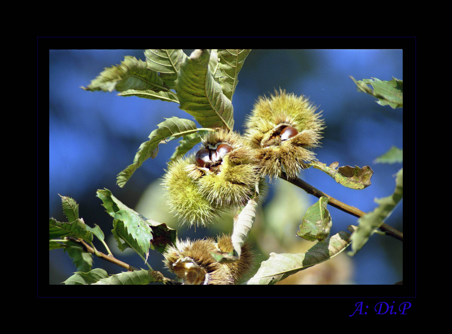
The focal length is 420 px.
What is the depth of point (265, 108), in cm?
36.4
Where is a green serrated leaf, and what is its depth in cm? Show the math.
Location: (299, 259)
Edge pixels: (246, 283), (354, 227)
Size in the image = √((354 − 246)² + (283 − 227)²) = 122 px
True size ≈ 10.0 cm
Distance from the camera = focal length × true size / size in the image = 420 × 10.0 / 122 = 34.4 cm
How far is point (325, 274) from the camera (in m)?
0.47
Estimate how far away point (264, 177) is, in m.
0.35
